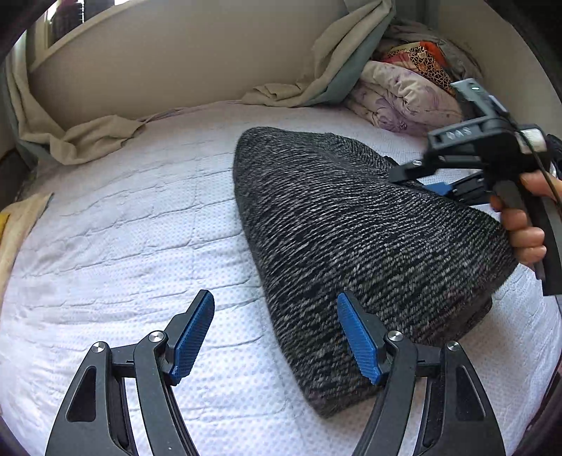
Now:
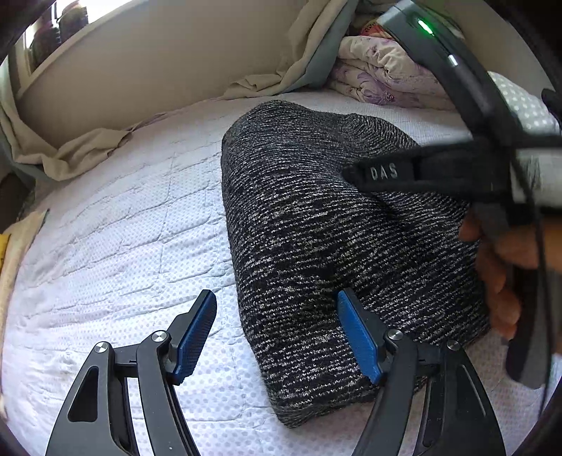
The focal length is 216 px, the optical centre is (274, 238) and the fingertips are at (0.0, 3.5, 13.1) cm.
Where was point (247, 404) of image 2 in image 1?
[289, 399]
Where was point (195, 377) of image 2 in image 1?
[240, 378]
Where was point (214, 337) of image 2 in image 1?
[256, 342]
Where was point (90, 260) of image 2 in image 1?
[108, 256]
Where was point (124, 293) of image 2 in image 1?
[154, 296]
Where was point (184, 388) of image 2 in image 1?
[230, 388]
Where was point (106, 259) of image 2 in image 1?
[129, 258]
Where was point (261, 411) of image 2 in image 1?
[300, 404]
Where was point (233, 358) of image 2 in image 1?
[275, 361]
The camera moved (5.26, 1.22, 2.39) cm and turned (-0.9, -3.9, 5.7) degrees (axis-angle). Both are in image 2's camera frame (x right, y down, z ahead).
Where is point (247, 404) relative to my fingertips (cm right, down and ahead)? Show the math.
Match in image 1: (289, 399)
Lens distortion: too large to triangulate
Depth ≈ 11.6 cm
Right of the camera ≈ -1.9 cm
Down from the camera ≈ 11.5 cm
From the fingertips = (right, down, depth) - fingertips = (-1.9, 11.5, 11.6) - (0.0, 3.5, 13.1) = (-1.9, 8.0, -1.5) cm
Between the fingers? no
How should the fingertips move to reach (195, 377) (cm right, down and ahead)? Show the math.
Match in image 1: (240, 378)
Lens distortion: too large to triangulate
Depth ≈ 13.1 cm
Right of the camera ≈ -6.0 cm
Down from the camera ≈ 10.5 cm
From the fingertips = (right, down, depth) - fingertips = (-6.0, 10.5, 13.1) - (0.0, 3.5, 13.1) = (-6.0, 7.0, 0.0) cm
Between the fingers? no
